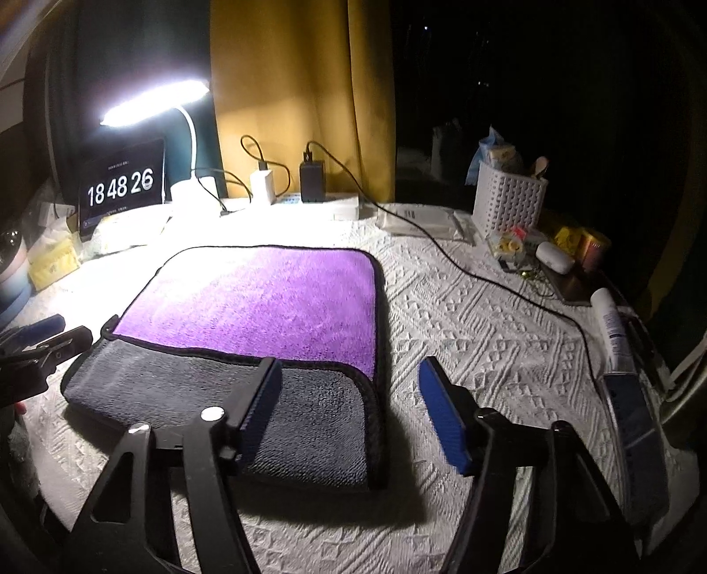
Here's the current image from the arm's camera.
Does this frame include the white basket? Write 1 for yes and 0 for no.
1
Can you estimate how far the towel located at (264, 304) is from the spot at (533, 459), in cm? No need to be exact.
26 cm
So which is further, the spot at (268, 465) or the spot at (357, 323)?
the spot at (357, 323)
